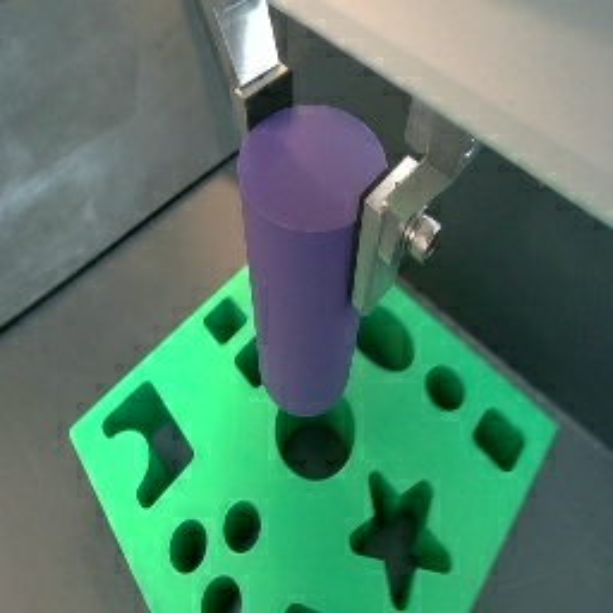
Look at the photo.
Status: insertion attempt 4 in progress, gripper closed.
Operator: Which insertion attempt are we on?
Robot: Attempt 4
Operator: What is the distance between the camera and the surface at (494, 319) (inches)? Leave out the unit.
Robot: 12.2
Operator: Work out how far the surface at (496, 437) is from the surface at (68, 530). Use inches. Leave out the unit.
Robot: 12.2
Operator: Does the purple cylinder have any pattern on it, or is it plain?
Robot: It's plain purple with no visible pattern.
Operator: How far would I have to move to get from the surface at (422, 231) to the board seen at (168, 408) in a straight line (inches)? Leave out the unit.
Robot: 8.1
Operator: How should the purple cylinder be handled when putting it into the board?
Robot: Keep a steady grip, hold it upright and line it up with the round hole before lowering it gently.
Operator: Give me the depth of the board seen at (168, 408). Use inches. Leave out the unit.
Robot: 10.1
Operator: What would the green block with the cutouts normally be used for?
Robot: It's for fitting matching shaped pieces into its holes, like a shape sorter or insertion test board.
